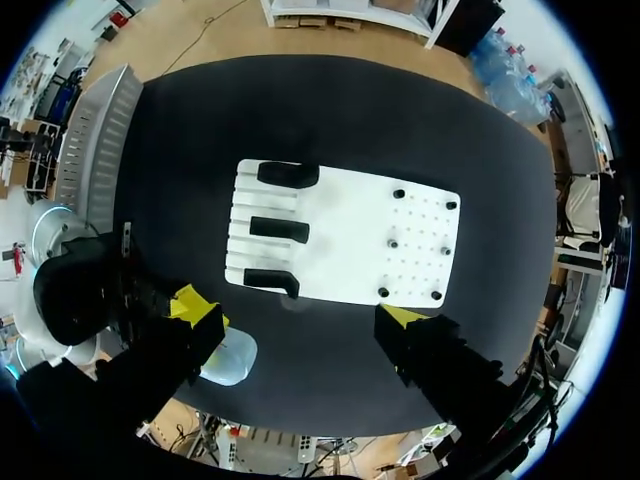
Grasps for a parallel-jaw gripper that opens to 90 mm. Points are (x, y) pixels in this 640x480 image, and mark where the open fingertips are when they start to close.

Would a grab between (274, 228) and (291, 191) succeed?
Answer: No

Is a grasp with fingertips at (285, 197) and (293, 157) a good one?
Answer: Yes

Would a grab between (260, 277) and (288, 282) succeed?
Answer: No

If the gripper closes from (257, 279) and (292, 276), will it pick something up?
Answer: No

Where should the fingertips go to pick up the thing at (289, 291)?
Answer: [[273, 294], [275, 260]]

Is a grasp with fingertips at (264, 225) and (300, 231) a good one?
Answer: No

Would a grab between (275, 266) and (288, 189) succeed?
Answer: No

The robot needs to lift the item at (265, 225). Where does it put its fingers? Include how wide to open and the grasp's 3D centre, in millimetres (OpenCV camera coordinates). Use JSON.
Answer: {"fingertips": [[279, 246], [284, 210]], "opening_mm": 42, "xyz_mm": [-28, -6, 237]}

